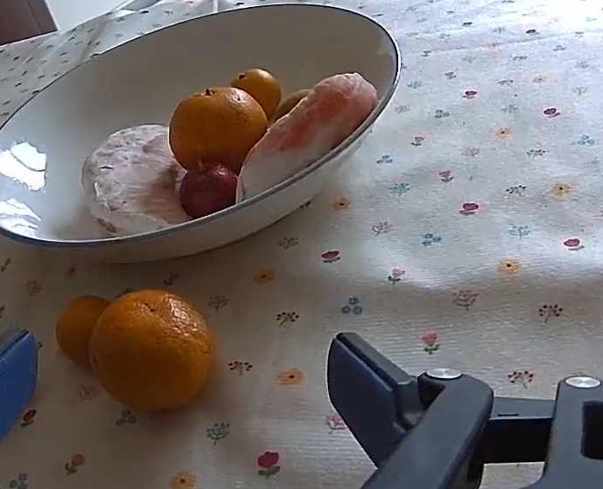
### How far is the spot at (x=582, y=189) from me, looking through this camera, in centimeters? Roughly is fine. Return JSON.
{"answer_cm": 23}

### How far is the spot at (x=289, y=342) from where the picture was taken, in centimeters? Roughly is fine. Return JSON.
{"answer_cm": 21}

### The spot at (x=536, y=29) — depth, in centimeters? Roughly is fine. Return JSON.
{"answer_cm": 34}

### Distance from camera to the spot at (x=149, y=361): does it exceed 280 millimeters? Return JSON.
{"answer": false}

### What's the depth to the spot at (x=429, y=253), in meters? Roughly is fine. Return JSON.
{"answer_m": 0.23}

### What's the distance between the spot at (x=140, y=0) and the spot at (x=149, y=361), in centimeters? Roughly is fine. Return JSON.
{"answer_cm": 112}

